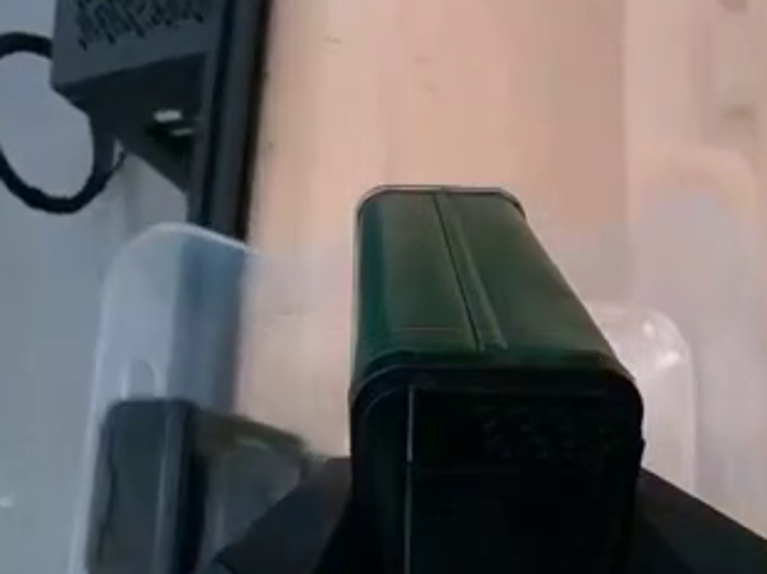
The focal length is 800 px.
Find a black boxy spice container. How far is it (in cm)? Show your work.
Position in the image: (492, 486)
Edges: (351, 477), (637, 477)
Span in pixels = 637 - 351 = 286 px
True span ≈ 3.0 cm
Depth = focal length · true span / span in pixels = 800 · 3.0 / 286 = 8.4 cm
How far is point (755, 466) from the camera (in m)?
0.271
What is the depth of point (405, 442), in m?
0.080
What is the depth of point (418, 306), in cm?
9.2
